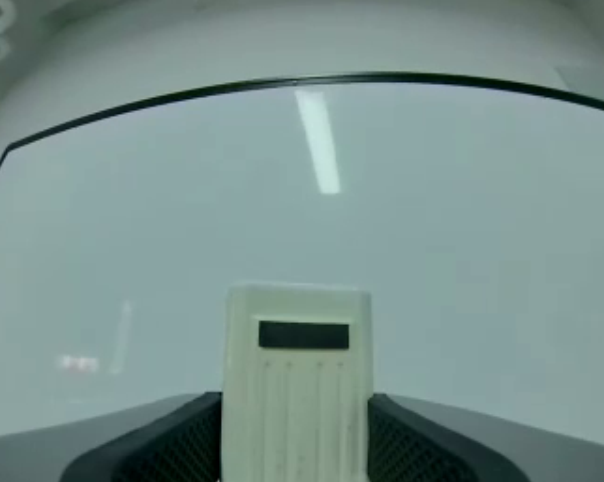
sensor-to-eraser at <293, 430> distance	9.1 cm
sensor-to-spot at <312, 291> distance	10.5 cm
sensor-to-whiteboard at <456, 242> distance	21.6 cm
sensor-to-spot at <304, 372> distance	9.6 cm
